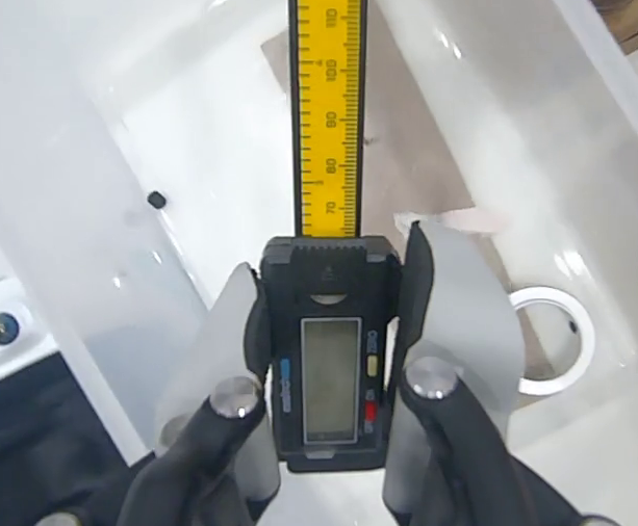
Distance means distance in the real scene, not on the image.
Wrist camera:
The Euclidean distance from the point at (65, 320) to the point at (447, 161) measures 173 mm.
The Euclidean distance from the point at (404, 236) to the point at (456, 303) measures 145 mm.
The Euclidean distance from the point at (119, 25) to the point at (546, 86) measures 206 mm.
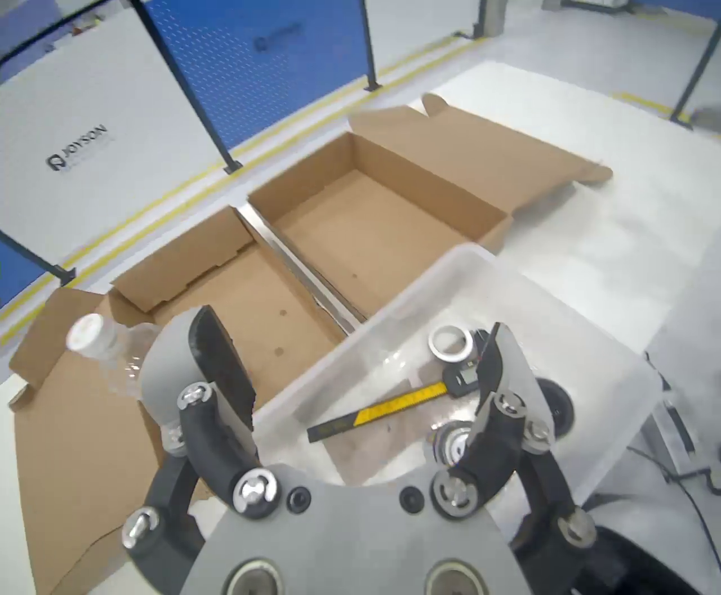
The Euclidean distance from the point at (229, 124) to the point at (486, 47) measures 2408 mm.
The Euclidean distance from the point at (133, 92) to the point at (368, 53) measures 1793 mm.
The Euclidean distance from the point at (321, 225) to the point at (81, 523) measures 485 mm.
